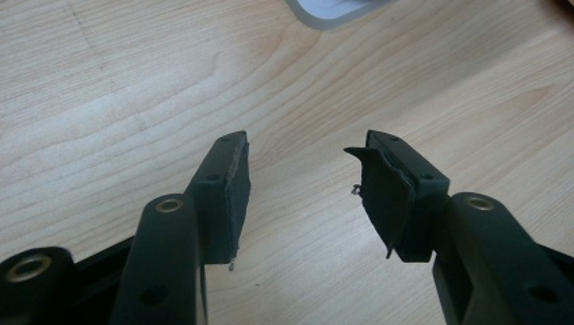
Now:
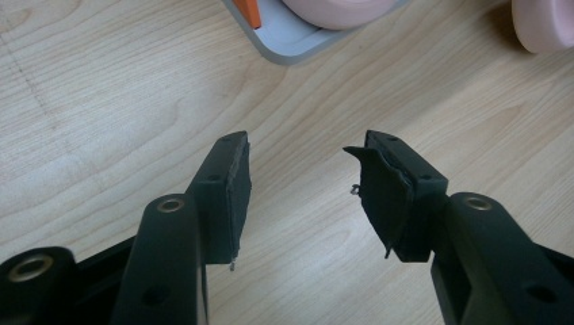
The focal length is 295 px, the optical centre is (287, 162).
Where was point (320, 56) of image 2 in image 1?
[353, 23]
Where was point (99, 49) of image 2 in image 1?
[146, 0]
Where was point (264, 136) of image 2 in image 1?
[297, 92]
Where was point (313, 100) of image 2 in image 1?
[344, 64]
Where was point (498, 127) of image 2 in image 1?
[525, 106]
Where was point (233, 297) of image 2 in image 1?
[259, 240]
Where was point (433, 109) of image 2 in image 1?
[461, 83]
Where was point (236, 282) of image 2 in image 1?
[263, 226]
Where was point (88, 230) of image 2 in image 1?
[128, 165]
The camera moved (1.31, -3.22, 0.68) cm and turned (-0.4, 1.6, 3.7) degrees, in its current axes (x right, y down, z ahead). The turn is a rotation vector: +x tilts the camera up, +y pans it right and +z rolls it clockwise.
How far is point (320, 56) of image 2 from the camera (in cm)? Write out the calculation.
Match in image 1: (353, 23)
Lens distortion: small
With the camera's turn undone = (353, 23) rotated by (0.4, -1.6, -3.7) degrees = (335, 18)
Parallax in y = 18 − 56 = -38 px
Pixels from centre = 18 − 162 = -144 px
Depth = (focal length × move down − pixels from centre × move ahead) / parallax = (295 × (-3.22) − (-144) × 0.68) / (-38) = (-949.9 − (-97.92)) / (-38) = -851.98 / (-38) = 22.4 cm
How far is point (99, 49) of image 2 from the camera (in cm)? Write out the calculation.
Match in image 1: (146, 0)
Lens distortion: small
With the camera's turn undone = (146, 0) rotated by (0.4, -1.6, -3.7) degrees = (125, 5)
Parallax in y = 5 − 49 = -44 px
Pixels from centre = 5 − 162 = -157 px
Depth = (focal length × move down − pixels from centre × move ahead) / parallax = (295 × (-3.22) − (-157) × 0.68) / (-44) = (-949.9 − (-106.76)) / (-44) = -843.14 / (-44) = 19.2 cm
